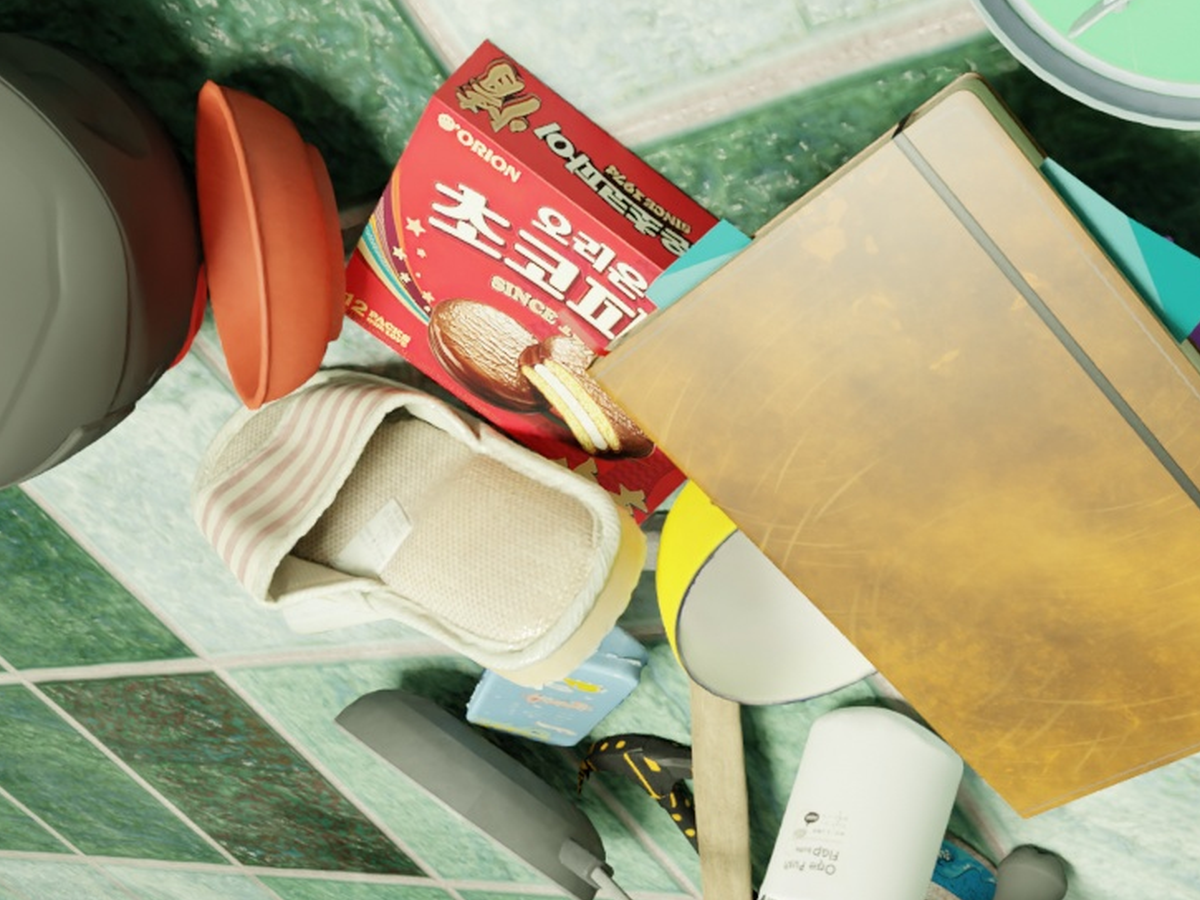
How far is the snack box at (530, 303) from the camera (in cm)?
57.6
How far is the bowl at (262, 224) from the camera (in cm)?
57.9
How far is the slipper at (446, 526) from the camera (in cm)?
61.7
